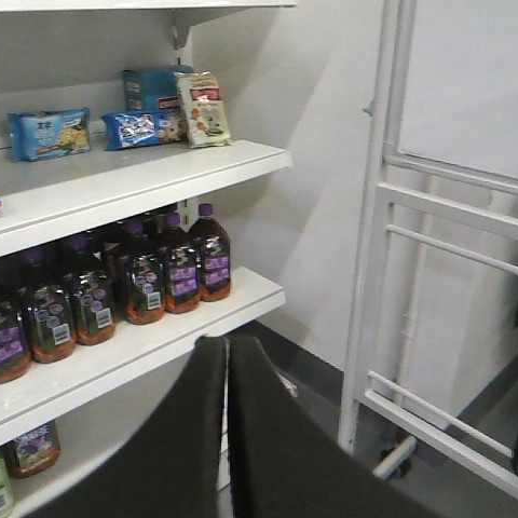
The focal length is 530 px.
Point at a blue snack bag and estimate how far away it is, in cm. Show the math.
Pixel: (41, 135)
Edges: (10, 138), (88, 131)
Size in the image = sqrt((88 - 10)^2 + (138 - 131)^2) = 78 px
True size: about 14.3 cm
Distance from the camera = focal length * true size / size in the image = 530 * 14.3 / 78 = 97.2 cm
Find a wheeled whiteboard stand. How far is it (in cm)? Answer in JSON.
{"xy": [380, 380], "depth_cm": 89.7}
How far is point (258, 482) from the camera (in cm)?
6.5
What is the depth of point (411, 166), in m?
0.724
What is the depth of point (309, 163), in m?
1.259
